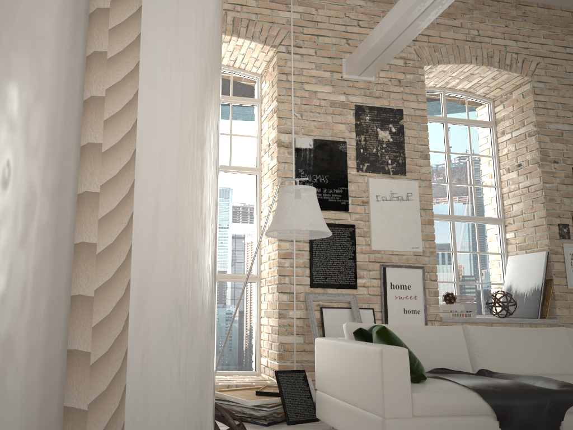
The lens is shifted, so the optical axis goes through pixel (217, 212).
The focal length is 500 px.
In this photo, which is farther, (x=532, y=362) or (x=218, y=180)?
(x=532, y=362)

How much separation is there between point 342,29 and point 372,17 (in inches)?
17.2

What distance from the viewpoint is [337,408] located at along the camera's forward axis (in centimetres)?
344

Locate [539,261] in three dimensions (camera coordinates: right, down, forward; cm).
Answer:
(369, 56, 573)

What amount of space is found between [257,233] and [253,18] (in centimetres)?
241

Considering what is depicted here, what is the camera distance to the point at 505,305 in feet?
17.9

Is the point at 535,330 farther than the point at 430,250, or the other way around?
the point at 430,250

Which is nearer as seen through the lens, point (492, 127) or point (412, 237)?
point (412, 237)

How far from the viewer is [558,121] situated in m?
6.04

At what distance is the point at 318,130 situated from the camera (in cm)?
544

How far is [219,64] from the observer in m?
0.21

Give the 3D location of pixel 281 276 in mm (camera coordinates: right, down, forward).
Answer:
(648, 652, 5054)

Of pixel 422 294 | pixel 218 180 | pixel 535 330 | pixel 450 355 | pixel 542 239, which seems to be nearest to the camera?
pixel 218 180

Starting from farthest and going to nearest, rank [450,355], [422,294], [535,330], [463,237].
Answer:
1. [463,237]
2. [422,294]
3. [535,330]
4. [450,355]

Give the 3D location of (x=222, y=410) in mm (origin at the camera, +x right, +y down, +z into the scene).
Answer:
(18, 743, 1870)

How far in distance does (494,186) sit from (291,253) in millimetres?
3266

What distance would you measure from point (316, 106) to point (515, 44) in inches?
111

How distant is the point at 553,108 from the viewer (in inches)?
239

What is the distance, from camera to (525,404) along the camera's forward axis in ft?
9.74

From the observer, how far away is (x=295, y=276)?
16.6 feet

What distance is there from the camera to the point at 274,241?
523cm

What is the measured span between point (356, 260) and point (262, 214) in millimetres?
1191

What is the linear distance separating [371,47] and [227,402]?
12.0ft
